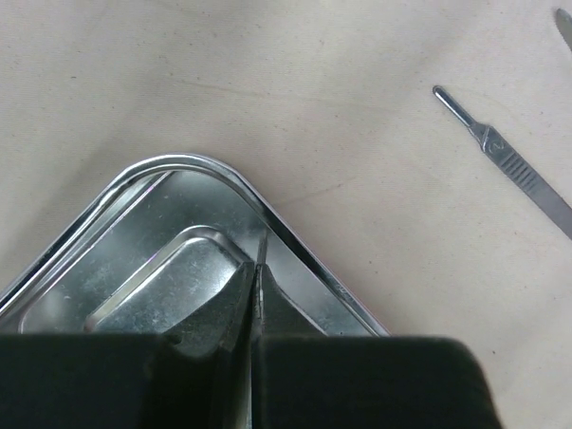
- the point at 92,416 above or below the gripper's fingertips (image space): below
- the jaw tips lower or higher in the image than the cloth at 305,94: lower
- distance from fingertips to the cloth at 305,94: 7.6 cm
